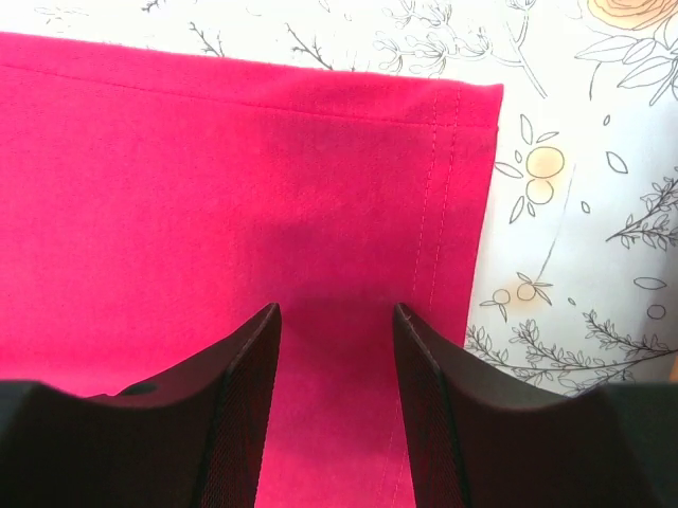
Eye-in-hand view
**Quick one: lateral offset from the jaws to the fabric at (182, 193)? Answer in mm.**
left: 56 mm

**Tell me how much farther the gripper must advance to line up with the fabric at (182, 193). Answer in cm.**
approximately 3.4 cm

